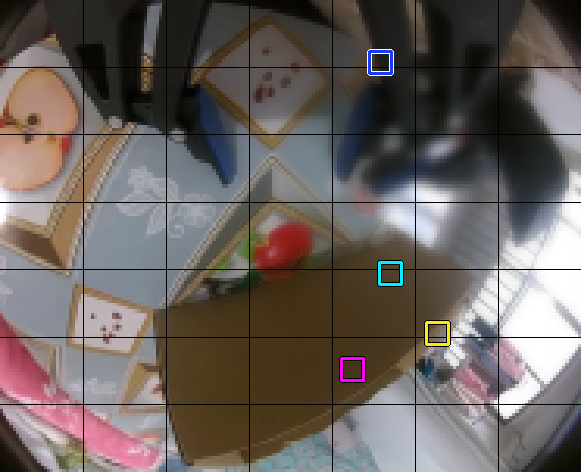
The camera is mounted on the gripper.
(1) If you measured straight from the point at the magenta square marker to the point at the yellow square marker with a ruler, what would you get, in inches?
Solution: 8.5 inches
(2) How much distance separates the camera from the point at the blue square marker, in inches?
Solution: 1.8 inches
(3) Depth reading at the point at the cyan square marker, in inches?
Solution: 7.4 inches
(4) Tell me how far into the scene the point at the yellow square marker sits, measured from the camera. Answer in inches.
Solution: 8.9 inches
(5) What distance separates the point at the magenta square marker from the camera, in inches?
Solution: 4.1 inches
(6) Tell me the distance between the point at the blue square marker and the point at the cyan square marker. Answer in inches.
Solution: 7.1 inches
